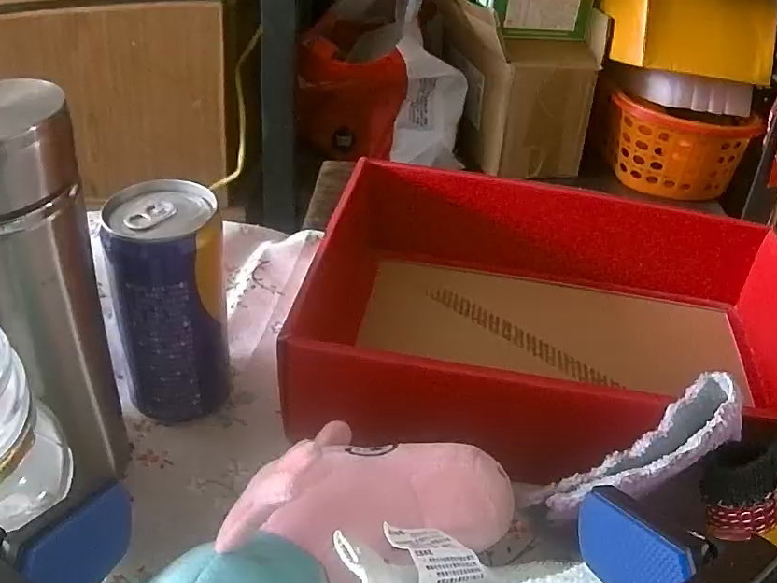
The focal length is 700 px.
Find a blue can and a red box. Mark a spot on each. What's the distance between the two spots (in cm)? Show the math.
Blue can: at (166, 297), depth ≈ 29.5 cm
Red box: at (548, 401), depth ≈ 29.1 cm
Offset in the image plane ≈ 17.1 cm
Depth offset = 29.5 - 29.1 = 0.4 cm
Straight-line distance = sqrt(offset in the image plane^2 + depth offset^2) = sqrt(17.1^2 + 0.4^2) = 17.1 cm
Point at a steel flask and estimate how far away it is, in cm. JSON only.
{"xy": [17, 241], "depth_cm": 21.7}
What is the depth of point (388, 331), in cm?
41.3
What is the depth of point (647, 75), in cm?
76.6
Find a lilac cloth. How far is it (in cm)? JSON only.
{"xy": [670, 436], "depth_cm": 24.3}
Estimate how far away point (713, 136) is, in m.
0.754
